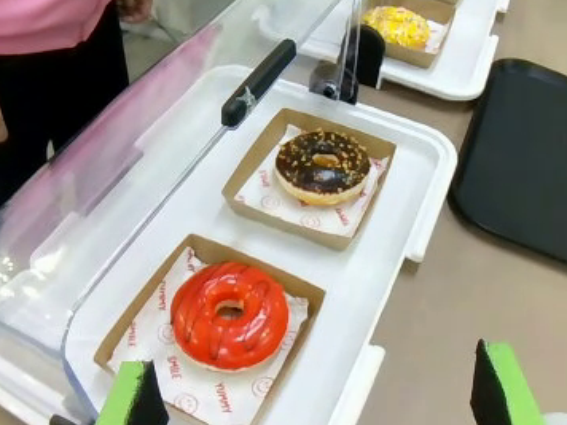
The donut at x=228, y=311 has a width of 9.1 cm.
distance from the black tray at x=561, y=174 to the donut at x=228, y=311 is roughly 42.2 cm
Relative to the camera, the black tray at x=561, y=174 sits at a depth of 61.6 cm.
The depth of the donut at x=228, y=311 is 45.4 cm.
